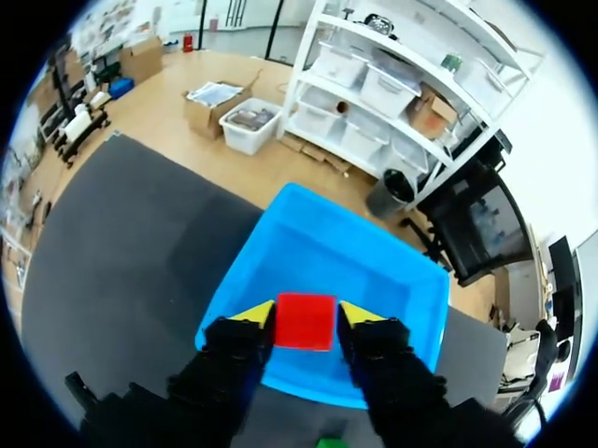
[request] Distance of pixel <156, 325> from camera < 0.3 m?
[reply] Yes.
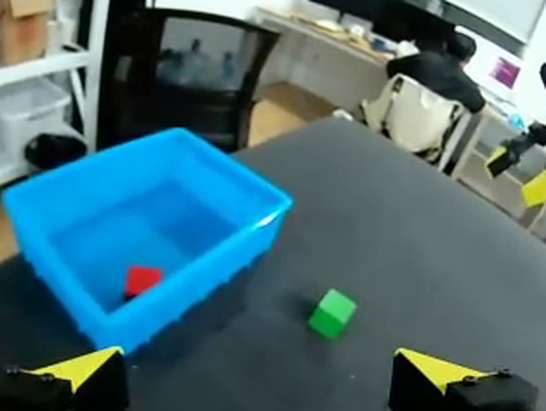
[request] Distance of pixel <510, 86> from camera < 1 m?
[reply] No.
